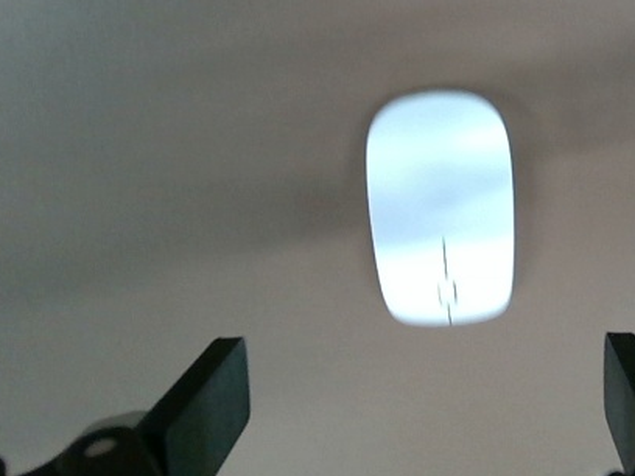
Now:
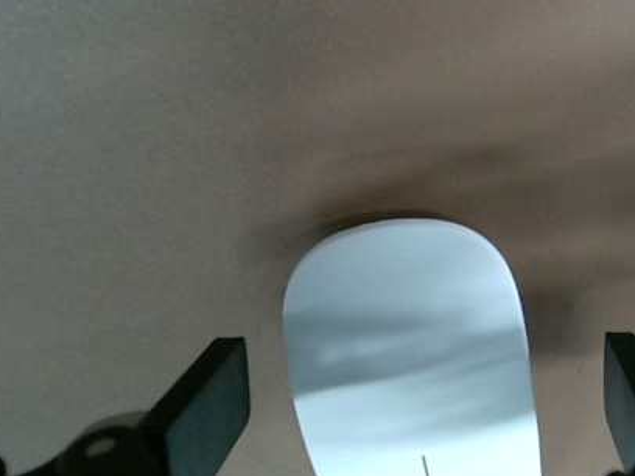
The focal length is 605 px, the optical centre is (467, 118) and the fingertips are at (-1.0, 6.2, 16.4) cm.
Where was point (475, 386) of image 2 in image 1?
[479, 201]
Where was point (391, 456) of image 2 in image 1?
[424, 244]
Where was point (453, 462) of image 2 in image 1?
[462, 251]
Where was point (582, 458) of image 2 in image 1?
[542, 261]
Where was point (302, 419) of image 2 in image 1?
[372, 223]
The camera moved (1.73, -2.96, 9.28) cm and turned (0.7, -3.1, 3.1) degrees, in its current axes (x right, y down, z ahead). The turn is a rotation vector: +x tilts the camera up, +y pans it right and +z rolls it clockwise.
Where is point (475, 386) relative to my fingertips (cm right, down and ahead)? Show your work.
Same point in image 1: (479, 201)
Lens distortion: small
Corrected for the turn = (479, 201) rotated by (-0.7, 3.1, -3.1) degrees = (517, 207)
Shift in y = 207 − 386 = -179 px
Pixels from centre = 207 − 118 = 89 px
Depth = (focal length × move down − pixels from centre × move ahead) ÷ shift = (605 × (-2.96) − 89 × 9.28) ÷ (-179) = (-1790.8 − 825.92) ÷ (-179) = -2616.72 ÷ (-179) = 14.6 cm
Right of the camera = (x − centre x) × depth ÷ focal length = (475 − 467) × 14.6 ÷ 605 = 0.2 cm
Down from the camera = (y − centre y) × depth ÷ focal length = (386 − 118) × 14.6 ÷ 605 = 6.5 cm
From the fingertips = (right, down, depth) − fingertips = (0.2, 6.5, 14.6) − (-1.0, 6.2, 16.4) = (1.2, 0.3, -1.8) cm
Would closing now pinch that exact spot? yes
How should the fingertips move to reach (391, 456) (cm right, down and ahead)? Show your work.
Same point in image 1: (424, 244)
Lens distortion: small
Corrected for the turn = (424, 244) rotated by (-0.7, 3.1, -3.1) degrees = (464, 253)
Shift in y = 253 − 456 = -203 px
Pixels from centre = 253 − 118 = 135 px
Depth = (focal length × move down − pixels from centre × move ahead) ÷ shift = (605 × (-2.96) − 135 × 9.28) ÷ (-203) = (-1790.8 − 1252.8) ÷ (-203) = -3043.6 ÷ (-203) = 15.0 cm
Right of the camera = (x − centre x) × depth ÷ focal length = (391 − 467) × 15.0 ÷ 605 = -1.9 cm
Down from the camera = (y − centre y) × depth ÷ focal length = (456 − 118) × 15.0 ÷ 605 = 8.4 cm
From the fingertips = (right, down, depth) − fingertips = (-1.9, 8.4, 15.0) − (-1.0, 6.2, 16.4) = (-0.9, 2.2, -1.4) cm
Would closing now pinch that exact spot? no
